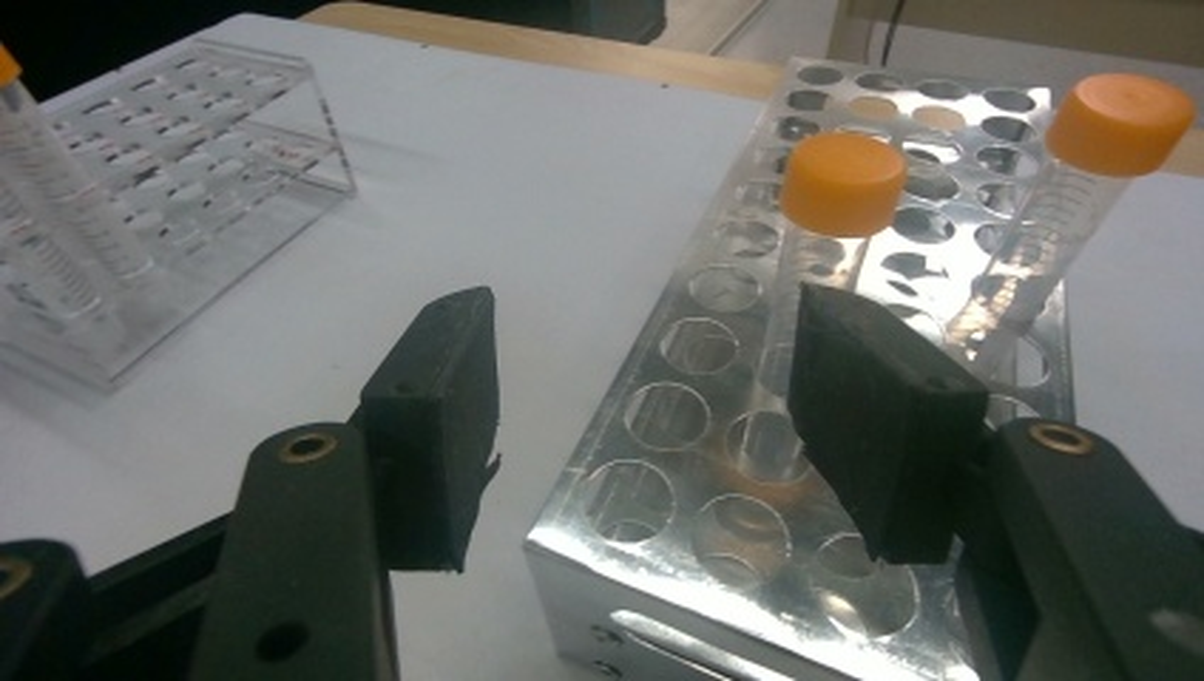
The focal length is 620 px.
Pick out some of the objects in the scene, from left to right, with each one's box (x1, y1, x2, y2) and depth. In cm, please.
- orange-capped test tube: [0, 45, 153, 287], 21.3 cm
- metal test tube rack: [525, 60, 1073, 678], 12.2 cm
- orange-capped test tube: [758, 131, 906, 392], 10.7 cm
- orange-capped test tube: [946, 74, 1195, 380], 11.7 cm

